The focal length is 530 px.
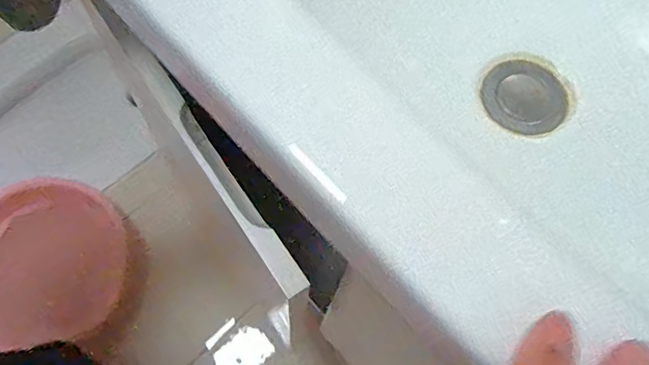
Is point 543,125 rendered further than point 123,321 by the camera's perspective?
No

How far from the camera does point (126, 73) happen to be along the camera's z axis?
1.181 metres

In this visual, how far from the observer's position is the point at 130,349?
91.9 cm

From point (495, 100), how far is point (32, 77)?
107.7 cm

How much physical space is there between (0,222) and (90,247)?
6.12 inches

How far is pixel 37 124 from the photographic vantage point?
3.654 ft

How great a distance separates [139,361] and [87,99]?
23.42 inches

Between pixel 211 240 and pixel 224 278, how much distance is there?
0.247 ft

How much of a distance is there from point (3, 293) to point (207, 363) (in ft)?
1.239

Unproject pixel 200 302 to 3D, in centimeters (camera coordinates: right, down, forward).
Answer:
(-22.7, 21.9, 94.8)

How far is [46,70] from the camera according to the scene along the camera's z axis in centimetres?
113.7

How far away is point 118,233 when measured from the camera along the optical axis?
961 mm

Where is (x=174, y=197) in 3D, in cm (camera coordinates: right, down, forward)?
(-28.2, 2.9, 97.5)

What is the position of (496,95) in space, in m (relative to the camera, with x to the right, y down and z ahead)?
(0.119, -0.060, 0.370)

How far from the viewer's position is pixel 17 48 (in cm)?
111.7

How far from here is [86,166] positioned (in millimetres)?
1135

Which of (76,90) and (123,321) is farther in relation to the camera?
(76,90)

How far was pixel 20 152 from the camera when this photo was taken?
109.2 cm

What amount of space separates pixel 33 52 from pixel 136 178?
410 millimetres

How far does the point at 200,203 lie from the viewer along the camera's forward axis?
0.969 meters

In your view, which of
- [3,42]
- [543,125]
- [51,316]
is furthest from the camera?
[3,42]

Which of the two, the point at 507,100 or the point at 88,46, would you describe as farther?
the point at 88,46

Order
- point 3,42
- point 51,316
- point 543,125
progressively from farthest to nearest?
1. point 3,42
2. point 51,316
3. point 543,125
